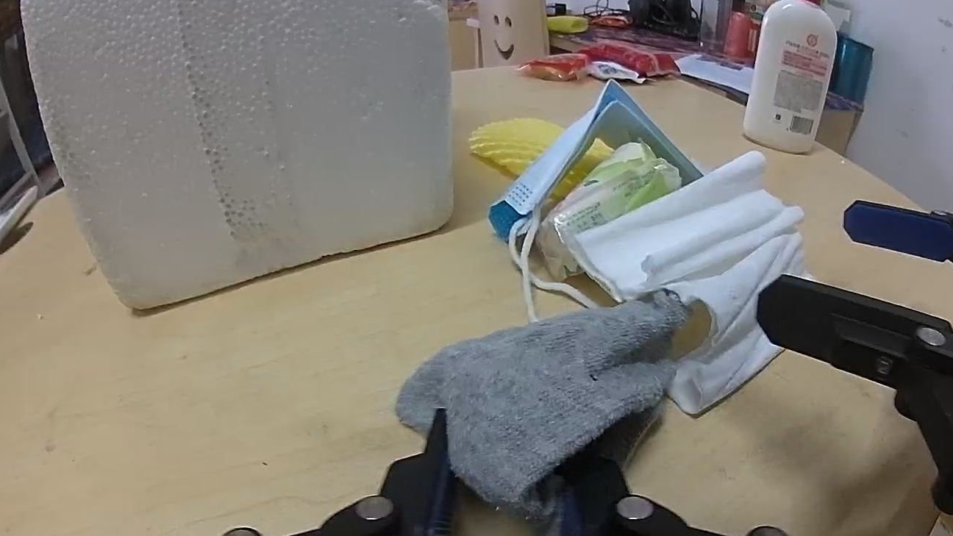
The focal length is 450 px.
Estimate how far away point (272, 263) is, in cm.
18.5
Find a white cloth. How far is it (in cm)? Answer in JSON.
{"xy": [717, 240], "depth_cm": 15.1}
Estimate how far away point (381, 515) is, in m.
0.075
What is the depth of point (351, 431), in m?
0.131
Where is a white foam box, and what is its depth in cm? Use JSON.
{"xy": [243, 73], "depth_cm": 12.9}
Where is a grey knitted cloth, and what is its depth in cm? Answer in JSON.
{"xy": [529, 395], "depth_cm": 10.4}
